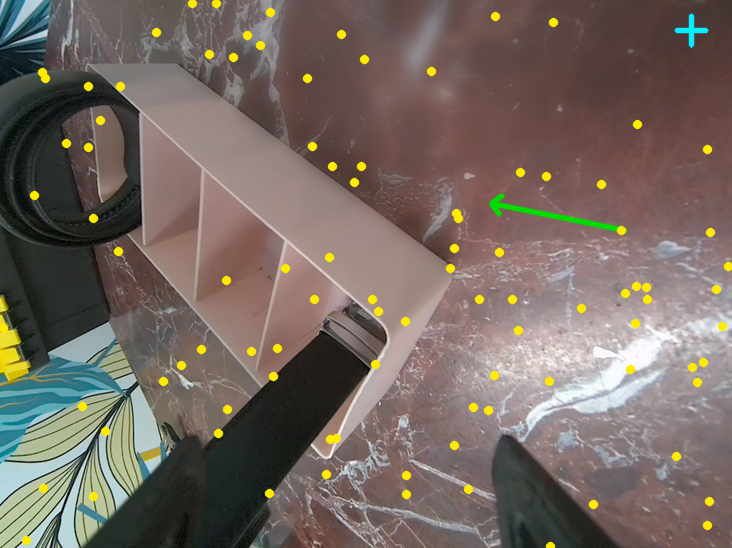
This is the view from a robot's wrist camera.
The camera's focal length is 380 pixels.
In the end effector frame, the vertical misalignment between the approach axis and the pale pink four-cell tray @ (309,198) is 0.5 centimetres up.
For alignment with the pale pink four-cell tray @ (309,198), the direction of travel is left.
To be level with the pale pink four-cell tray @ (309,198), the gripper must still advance 15.2 centimetres.
